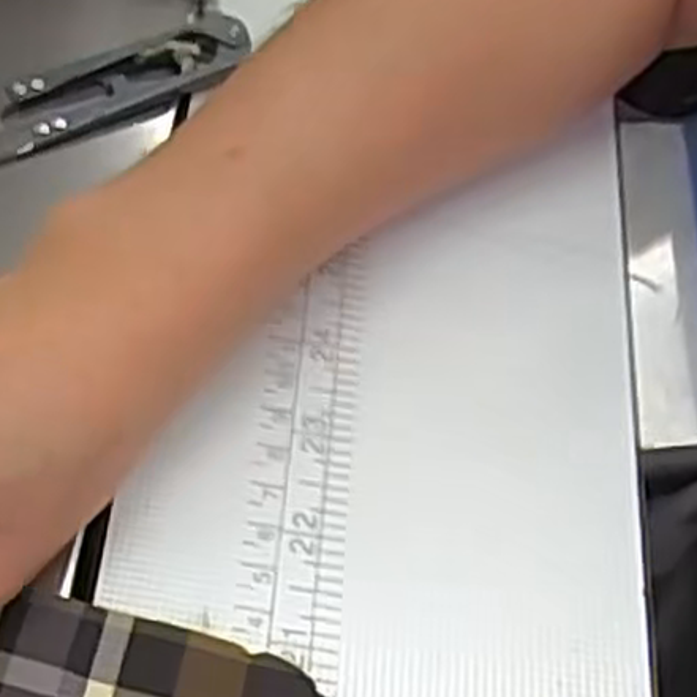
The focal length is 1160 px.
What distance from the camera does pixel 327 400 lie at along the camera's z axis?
28.1cm

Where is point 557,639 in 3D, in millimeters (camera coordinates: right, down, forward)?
(43, 62, 258)

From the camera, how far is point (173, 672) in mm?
238

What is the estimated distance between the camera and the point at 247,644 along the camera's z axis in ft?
0.81

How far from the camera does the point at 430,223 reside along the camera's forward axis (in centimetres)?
31.4

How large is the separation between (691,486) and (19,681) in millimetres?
305

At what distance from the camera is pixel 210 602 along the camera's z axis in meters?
0.25

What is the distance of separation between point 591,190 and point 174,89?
4.58 inches

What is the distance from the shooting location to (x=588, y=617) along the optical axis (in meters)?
0.26

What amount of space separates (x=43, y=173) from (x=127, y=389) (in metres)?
0.10

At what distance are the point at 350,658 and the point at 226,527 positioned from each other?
3.9 cm

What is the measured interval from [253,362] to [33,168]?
0.278ft

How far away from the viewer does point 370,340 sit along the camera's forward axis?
29.2 centimetres

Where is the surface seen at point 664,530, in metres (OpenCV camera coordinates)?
(0.113, 0.067, 0.451)

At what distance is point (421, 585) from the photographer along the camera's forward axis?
0.26 meters

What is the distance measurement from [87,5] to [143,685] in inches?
8.24

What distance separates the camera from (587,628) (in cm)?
26.0

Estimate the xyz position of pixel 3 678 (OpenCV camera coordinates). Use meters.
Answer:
(-0.070, 0.068, 0.228)
